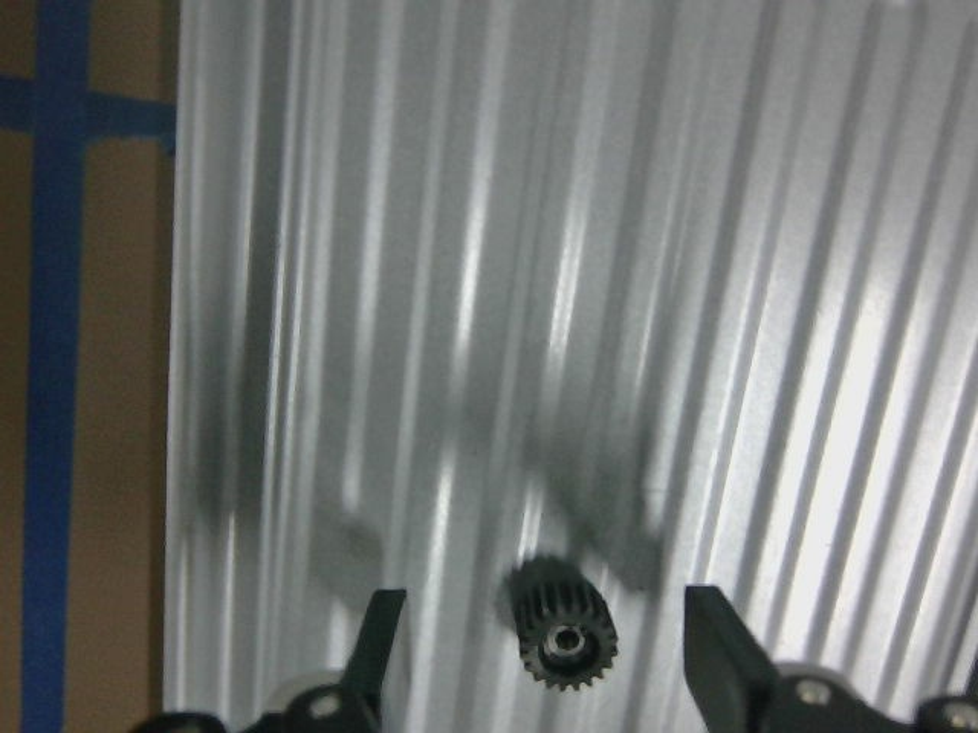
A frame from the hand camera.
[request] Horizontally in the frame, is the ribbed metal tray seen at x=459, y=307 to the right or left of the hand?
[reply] left
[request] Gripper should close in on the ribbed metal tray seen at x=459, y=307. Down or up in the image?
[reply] up
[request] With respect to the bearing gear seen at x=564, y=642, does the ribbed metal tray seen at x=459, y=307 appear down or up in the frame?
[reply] up
